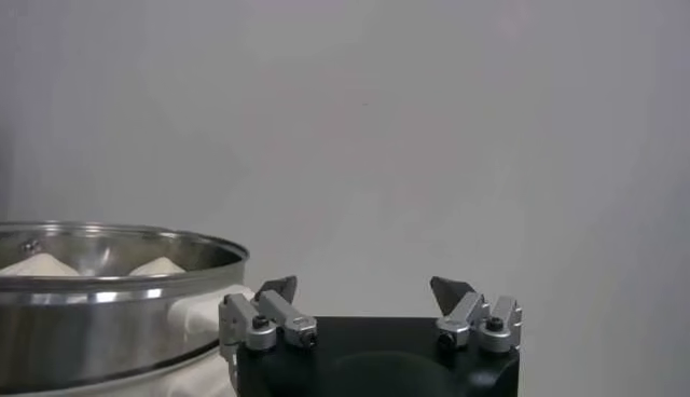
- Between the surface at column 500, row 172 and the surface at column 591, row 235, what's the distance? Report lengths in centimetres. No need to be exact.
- 15 cm
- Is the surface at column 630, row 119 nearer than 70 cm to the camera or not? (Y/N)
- Y
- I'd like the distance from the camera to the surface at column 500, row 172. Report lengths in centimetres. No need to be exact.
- 53 cm
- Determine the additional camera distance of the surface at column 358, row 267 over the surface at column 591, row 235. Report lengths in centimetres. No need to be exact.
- 12 cm
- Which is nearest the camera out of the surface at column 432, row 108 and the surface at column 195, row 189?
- The surface at column 432, row 108
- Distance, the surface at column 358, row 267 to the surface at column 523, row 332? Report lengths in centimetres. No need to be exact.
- 27 cm
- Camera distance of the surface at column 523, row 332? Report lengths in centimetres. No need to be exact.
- 51 cm
